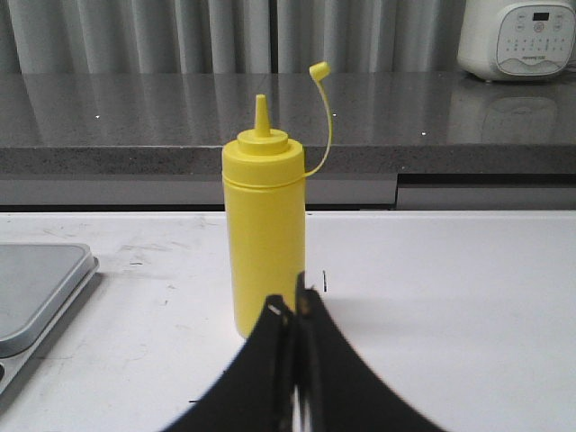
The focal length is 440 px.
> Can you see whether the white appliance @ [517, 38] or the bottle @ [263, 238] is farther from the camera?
The white appliance
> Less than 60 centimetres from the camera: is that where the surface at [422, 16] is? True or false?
False
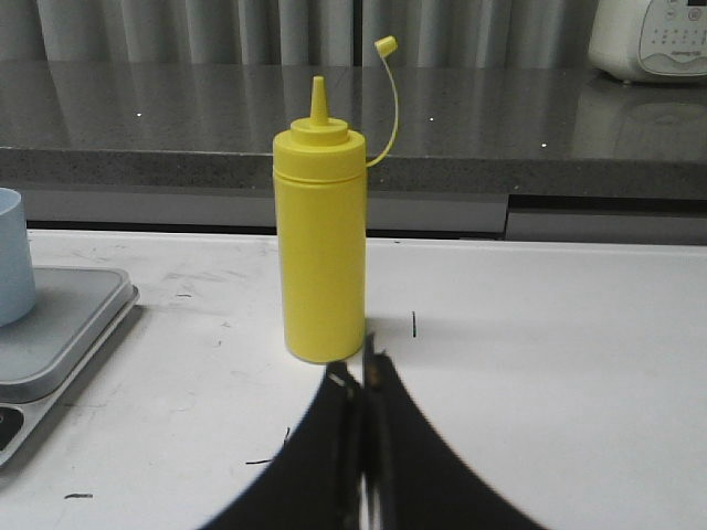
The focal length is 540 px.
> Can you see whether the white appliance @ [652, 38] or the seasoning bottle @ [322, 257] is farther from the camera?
The white appliance
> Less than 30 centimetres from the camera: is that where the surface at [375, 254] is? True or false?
False
